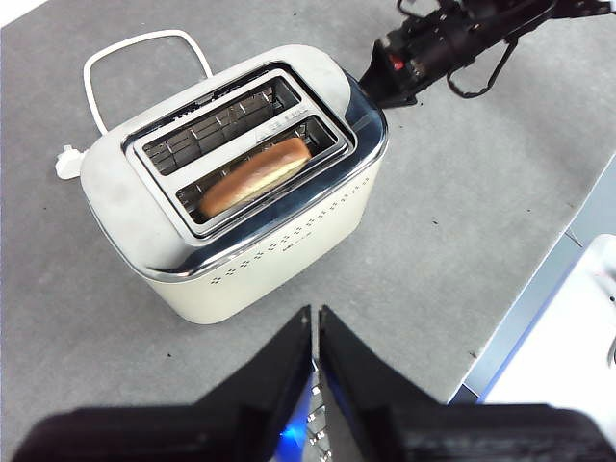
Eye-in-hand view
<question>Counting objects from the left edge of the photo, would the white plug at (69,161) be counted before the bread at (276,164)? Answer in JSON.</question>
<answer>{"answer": "yes"}</answer>
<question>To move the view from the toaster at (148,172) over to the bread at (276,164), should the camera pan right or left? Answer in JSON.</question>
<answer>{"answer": "right"}</answer>
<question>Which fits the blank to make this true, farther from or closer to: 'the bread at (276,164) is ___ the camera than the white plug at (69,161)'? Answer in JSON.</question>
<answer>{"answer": "closer to"}</answer>
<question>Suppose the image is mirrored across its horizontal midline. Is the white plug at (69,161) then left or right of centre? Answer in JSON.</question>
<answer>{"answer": "left"}</answer>
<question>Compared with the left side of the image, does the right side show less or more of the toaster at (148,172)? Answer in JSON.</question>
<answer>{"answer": "less"}</answer>
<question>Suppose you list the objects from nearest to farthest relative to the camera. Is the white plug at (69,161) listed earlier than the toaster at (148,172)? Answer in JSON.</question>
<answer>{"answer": "no"}</answer>
